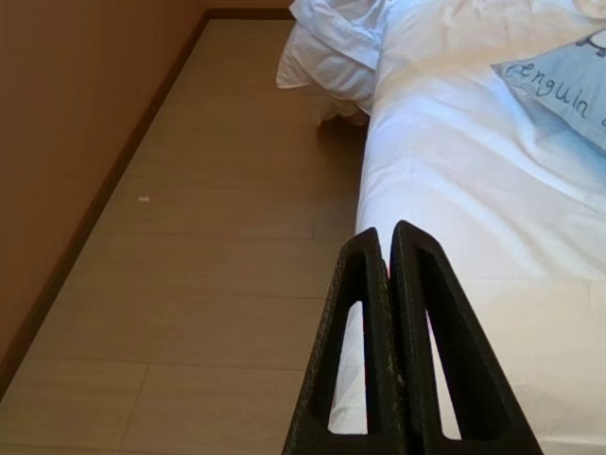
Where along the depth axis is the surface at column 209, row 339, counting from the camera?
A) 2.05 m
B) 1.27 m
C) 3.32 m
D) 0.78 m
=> B
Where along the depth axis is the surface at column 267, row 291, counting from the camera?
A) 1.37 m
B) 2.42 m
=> A
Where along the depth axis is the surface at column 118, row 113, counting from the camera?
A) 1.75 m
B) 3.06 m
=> A
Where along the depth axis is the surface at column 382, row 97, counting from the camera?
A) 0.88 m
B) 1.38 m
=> A
